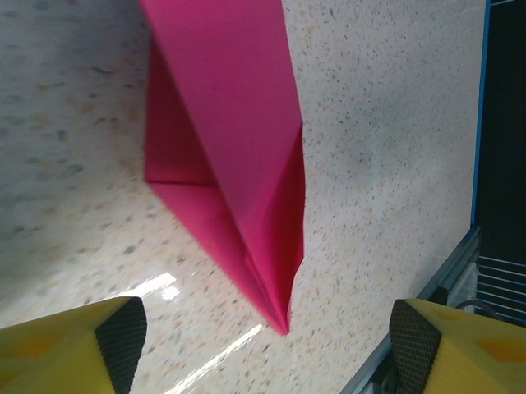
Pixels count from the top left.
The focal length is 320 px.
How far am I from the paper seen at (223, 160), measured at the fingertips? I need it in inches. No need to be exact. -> Around 2 inches, I'd say.
